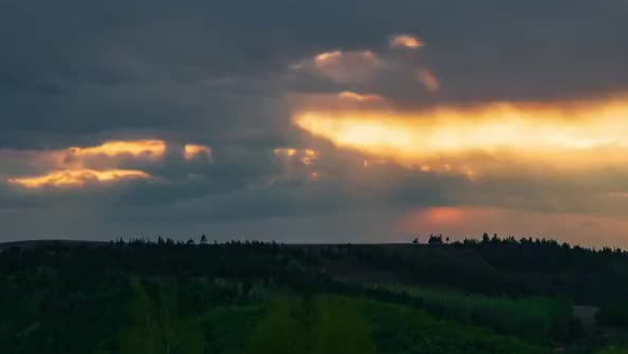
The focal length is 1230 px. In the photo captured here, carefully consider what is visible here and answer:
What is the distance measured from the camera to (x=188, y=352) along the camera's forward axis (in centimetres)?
7816

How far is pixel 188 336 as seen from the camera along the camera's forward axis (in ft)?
259

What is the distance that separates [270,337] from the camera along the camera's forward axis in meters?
76.5

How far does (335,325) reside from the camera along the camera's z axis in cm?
7784

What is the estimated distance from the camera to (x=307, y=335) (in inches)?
3106
